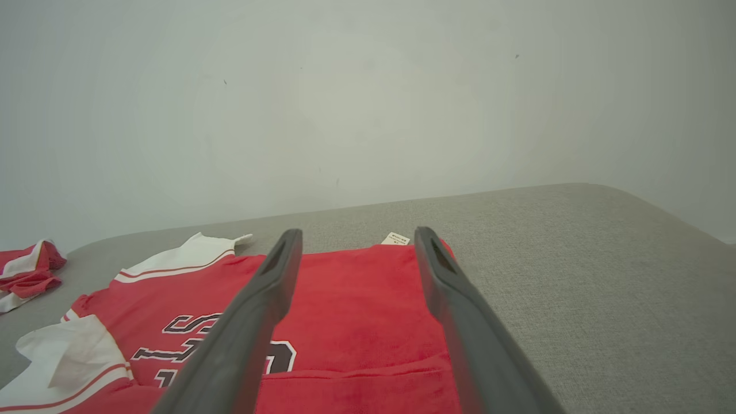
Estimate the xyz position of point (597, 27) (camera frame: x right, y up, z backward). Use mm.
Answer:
(404, 358, -477)

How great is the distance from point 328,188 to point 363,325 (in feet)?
1.491

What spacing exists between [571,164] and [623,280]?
427 millimetres

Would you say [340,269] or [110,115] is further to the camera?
[110,115]

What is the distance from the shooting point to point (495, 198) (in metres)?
0.436

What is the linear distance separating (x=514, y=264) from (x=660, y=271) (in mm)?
128

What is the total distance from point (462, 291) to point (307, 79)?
58.8 centimetres

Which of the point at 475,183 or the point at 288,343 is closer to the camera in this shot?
the point at 288,343

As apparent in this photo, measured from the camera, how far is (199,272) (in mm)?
345

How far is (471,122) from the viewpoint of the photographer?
564 mm

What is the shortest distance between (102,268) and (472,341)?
56.7 centimetres

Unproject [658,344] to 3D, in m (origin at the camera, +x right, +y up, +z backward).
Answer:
(0.209, -0.084, -0.193)

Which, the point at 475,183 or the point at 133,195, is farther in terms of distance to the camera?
the point at 133,195

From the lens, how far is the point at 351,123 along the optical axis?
58.4cm

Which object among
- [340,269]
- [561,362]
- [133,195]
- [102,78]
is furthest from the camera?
[133,195]

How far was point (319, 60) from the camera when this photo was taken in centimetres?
53.8

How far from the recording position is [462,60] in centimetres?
51.9

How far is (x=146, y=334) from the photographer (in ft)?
0.885

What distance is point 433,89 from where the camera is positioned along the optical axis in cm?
54.5

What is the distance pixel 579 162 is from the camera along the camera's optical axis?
0.578 metres

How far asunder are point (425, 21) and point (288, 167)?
0.393 meters

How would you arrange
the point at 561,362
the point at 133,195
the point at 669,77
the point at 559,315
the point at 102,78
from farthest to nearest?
the point at 133,195
the point at 102,78
the point at 669,77
the point at 559,315
the point at 561,362

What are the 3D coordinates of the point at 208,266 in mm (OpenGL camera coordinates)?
(-205, -48, -353)
